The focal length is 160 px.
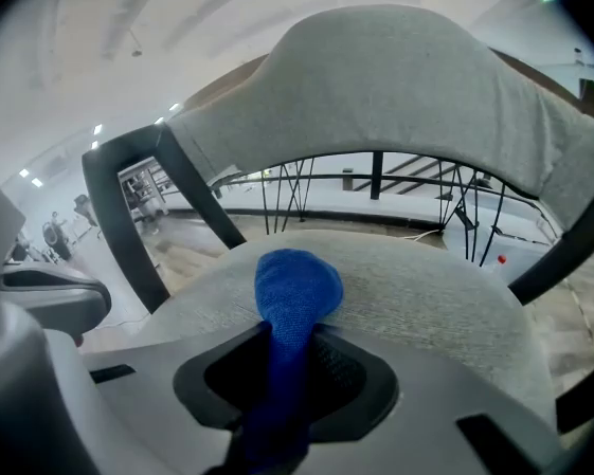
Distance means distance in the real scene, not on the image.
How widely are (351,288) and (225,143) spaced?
0.789 ft

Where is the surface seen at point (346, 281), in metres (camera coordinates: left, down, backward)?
(-0.048, 0.042, -0.149)

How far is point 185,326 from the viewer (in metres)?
0.12

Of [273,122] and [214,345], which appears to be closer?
[214,345]

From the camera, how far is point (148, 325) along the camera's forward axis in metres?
0.12

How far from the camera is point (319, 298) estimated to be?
0.338 ft

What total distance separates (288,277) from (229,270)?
11.2 centimetres

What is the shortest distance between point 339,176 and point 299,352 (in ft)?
3.54

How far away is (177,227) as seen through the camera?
1458 millimetres

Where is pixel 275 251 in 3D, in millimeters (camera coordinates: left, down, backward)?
(17, 11, -126)

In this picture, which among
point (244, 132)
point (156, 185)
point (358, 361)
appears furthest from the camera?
point (156, 185)

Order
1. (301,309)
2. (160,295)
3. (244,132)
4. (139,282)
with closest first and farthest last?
(301,309) → (139,282) → (160,295) → (244,132)

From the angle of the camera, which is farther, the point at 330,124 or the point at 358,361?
the point at 330,124

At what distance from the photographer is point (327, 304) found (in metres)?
0.10

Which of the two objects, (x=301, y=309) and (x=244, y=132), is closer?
(x=301, y=309)

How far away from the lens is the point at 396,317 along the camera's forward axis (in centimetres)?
10.9

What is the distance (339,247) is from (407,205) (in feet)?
3.09

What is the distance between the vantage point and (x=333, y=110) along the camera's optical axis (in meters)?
0.21

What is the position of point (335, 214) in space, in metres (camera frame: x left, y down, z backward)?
(-0.241, -0.148, -1.005)

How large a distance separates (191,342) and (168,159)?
208mm

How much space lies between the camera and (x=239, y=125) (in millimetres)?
197

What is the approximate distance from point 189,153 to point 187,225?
1591 mm

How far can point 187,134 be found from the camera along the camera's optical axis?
6.39 inches
